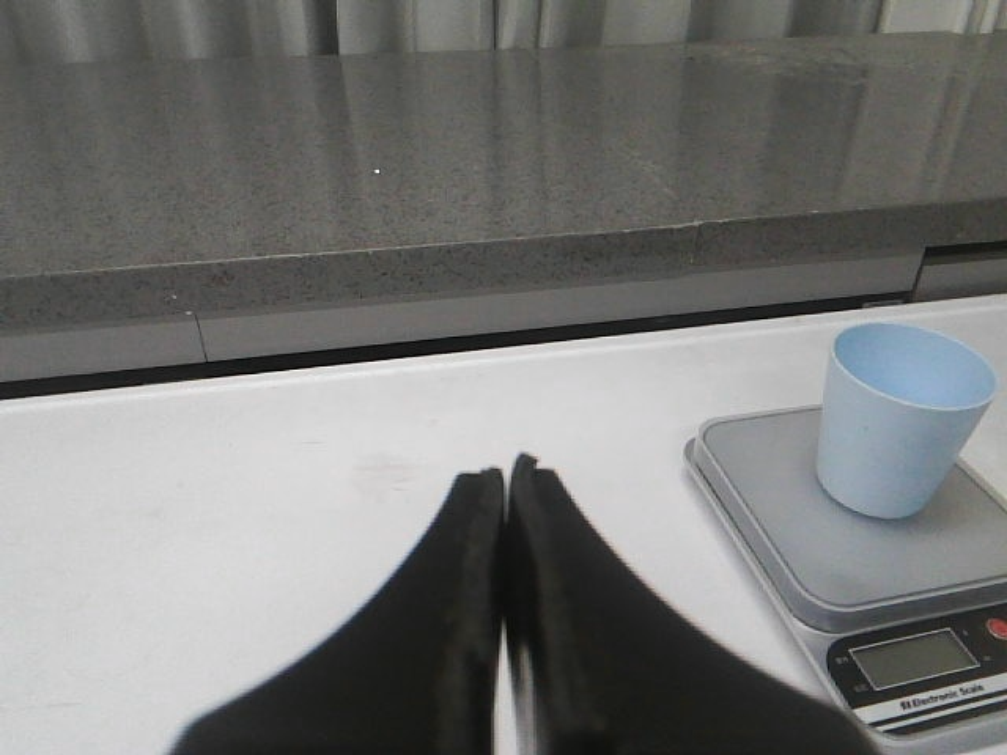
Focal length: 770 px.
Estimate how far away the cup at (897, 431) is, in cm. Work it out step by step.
Actual size ≈ 9.9 cm
Edge pixels: (876, 517), (923, 329)
Size in the image = sqrt((923 - 876)^2 + (517 - 329)^2) = 194 px
Distance = focal length * actual size / size in the image = 770 * 9.9 / 194 = 39.3 cm
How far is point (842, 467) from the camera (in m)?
0.403
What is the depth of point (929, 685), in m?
0.345
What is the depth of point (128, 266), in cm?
52.1
